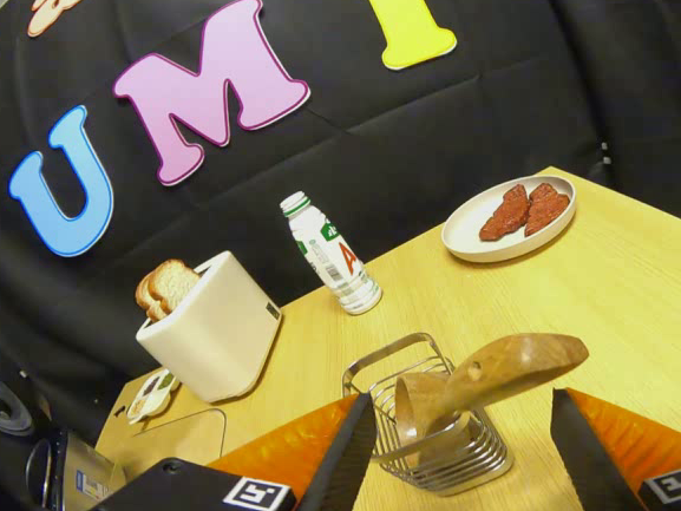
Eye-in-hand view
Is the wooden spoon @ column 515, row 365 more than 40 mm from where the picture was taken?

yes

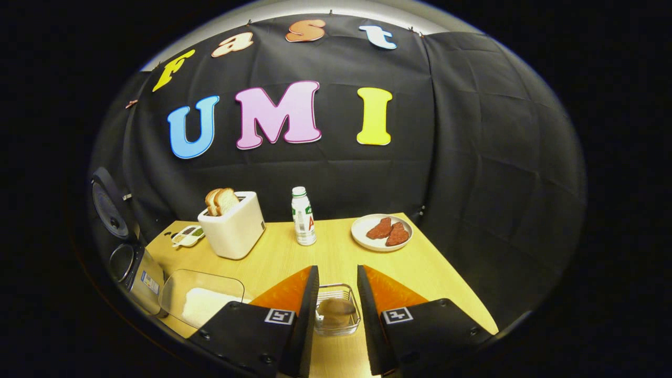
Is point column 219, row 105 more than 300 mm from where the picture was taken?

yes

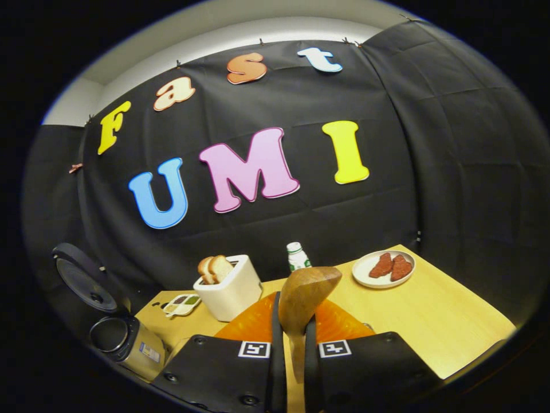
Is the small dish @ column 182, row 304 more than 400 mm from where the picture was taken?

yes

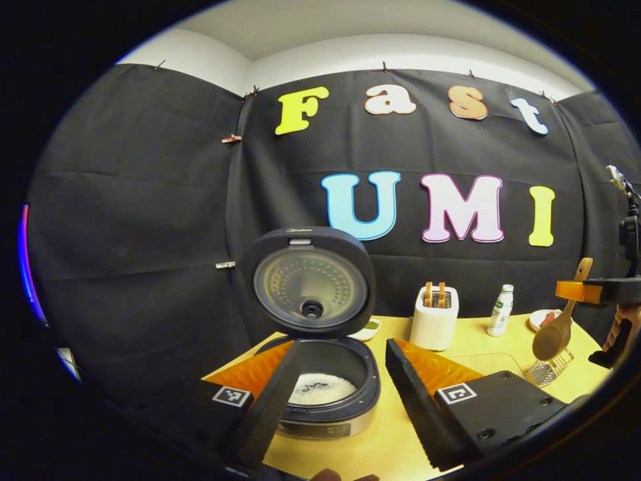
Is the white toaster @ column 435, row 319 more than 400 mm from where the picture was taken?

yes

